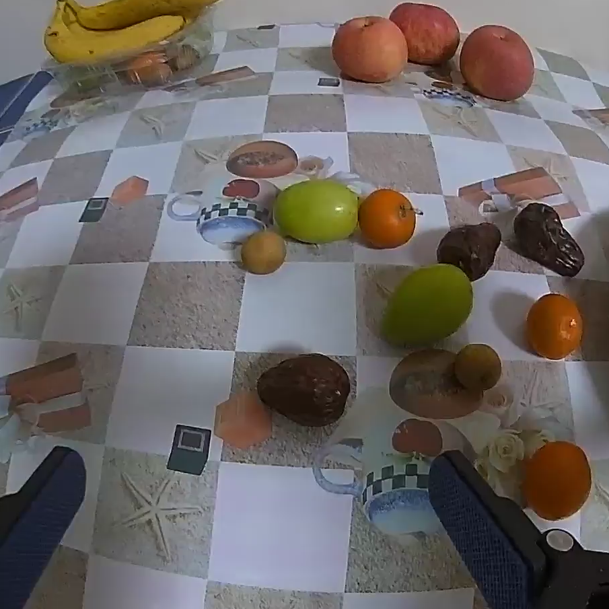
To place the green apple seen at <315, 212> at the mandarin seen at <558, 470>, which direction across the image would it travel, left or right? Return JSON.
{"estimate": "right"}
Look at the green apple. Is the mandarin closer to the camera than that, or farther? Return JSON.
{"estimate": "closer"}
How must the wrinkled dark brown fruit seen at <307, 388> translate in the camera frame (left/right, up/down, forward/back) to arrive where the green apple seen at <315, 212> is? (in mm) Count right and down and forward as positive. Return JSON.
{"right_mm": 11, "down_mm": -92, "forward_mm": 43}
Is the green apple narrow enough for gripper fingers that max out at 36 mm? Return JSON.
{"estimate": false}
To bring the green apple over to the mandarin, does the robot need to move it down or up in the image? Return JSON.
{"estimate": "down"}
